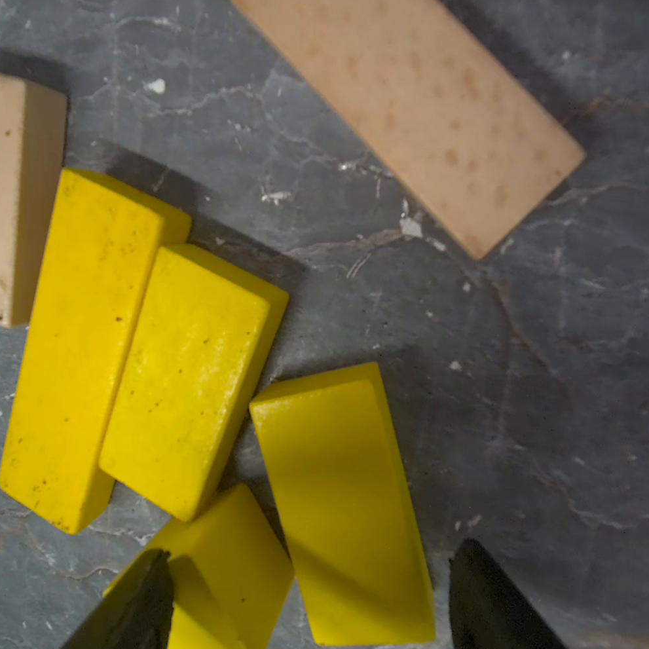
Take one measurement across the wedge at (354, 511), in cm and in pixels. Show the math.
Real size ≈ 3.1 cm
Edges: (283, 529), (409, 498)
Apparent size = sqrt((409 - 283)^2 + (529 - 498)^2) = 130 px
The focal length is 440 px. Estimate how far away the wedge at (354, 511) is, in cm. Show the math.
Distance from the camera = focal length * real size / apparent size = 440 * 3.1 / 130 = 10.5 cm
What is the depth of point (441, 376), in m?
0.106
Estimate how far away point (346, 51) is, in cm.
8.5
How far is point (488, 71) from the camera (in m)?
0.079
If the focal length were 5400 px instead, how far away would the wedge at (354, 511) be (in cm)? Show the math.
Distance from the camera = focal length * real size / apparent size = 5400 * 3.1 / 130 = 128.8 cm
